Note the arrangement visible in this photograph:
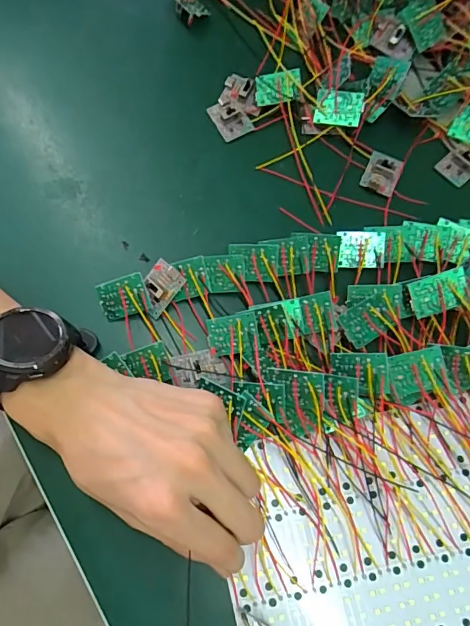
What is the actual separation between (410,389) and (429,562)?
108 mm

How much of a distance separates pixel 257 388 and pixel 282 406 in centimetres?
2.0

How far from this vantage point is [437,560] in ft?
0.88

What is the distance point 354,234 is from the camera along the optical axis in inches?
12.92

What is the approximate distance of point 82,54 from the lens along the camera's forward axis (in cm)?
42.1

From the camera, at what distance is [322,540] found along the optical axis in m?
0.26

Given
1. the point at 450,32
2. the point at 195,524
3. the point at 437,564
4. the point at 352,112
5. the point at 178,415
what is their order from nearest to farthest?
the point at 195,524 → the point at 178,415 → the point at 437,564 → the point at 352,112 → the point at 450,32

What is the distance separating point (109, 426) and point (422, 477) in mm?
205

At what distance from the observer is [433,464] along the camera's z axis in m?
0.29

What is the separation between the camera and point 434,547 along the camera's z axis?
0.887ft

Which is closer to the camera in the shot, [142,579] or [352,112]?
[142,579]

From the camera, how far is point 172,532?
0.648 feet

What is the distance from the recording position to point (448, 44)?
403 millimetres

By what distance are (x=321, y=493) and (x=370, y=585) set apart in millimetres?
60

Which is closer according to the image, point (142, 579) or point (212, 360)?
point (142, 579)

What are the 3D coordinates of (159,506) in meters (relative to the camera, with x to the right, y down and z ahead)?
(-0.035, 0.090, 0.192)

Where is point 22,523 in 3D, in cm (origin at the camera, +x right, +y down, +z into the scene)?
(-21.5, 21.4, 40.9)

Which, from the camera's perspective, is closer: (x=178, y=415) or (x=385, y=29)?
(x=178, y=415)

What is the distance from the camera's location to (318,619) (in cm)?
24.9

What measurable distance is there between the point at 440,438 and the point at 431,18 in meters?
0.34

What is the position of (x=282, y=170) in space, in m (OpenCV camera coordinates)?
(0.037, -0.112, 0.362)

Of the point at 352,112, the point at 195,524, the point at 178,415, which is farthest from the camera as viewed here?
the point at 352,112

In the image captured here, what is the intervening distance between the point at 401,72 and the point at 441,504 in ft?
1.04
